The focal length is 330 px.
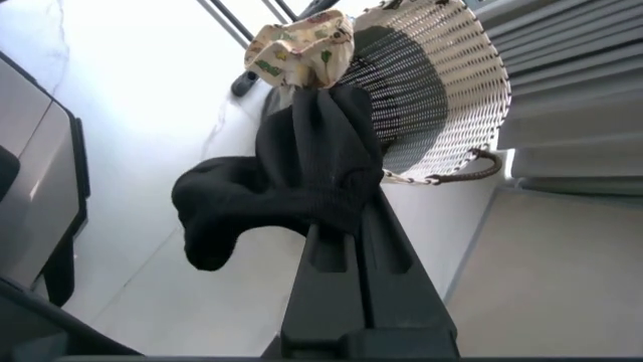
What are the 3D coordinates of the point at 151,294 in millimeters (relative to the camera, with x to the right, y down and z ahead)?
(-398, 261, 761)

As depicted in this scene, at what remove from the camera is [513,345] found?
1.047 m

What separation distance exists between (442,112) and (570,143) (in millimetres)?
661

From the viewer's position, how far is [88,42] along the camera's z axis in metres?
0.680

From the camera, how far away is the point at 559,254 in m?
1.118

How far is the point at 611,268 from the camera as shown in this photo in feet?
3.317

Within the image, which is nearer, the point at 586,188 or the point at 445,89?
the point at 445,89

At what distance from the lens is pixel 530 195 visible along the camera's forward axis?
129.6cm

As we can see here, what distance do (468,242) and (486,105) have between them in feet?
2.507

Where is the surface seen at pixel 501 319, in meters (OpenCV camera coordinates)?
(0.624, 0.469, 1.114)

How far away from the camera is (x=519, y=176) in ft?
4.550

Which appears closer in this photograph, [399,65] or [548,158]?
[399,65]

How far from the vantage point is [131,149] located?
72.9 cm

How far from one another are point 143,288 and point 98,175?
0.901ft

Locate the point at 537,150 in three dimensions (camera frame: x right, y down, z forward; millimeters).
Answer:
(871, -132, 1302)

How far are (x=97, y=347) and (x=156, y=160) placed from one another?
51.4cm

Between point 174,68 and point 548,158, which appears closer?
point 174,68

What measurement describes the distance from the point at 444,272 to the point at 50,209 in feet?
4.026

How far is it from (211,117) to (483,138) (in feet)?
2.070

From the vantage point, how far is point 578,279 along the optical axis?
1046 mm

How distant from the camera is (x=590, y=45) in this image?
2.841ft
